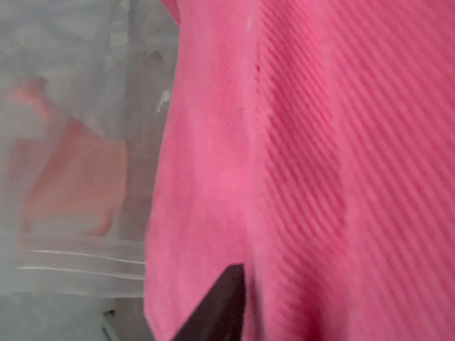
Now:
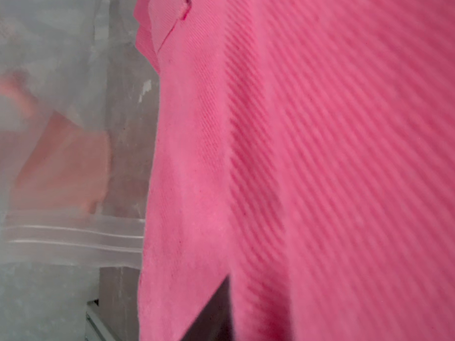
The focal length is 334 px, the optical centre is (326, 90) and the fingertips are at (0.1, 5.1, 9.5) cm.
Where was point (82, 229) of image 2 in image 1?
[95, 254]
